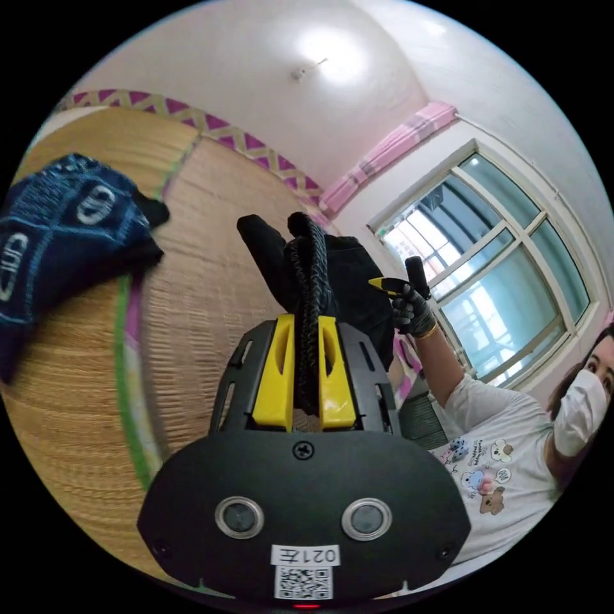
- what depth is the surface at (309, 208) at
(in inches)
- It's roughly 66.9 inches from the lens.
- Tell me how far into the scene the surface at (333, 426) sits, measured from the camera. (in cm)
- It's about 6.0 centimetres away.
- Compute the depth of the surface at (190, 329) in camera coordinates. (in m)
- I'd estimate 0.278 metres.
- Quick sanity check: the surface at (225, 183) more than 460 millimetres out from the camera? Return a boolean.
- True
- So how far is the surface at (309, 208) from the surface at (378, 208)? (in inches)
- About 30.3 inches, straight-line.
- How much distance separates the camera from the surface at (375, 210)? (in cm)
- Depth: 175.6 centimetres.
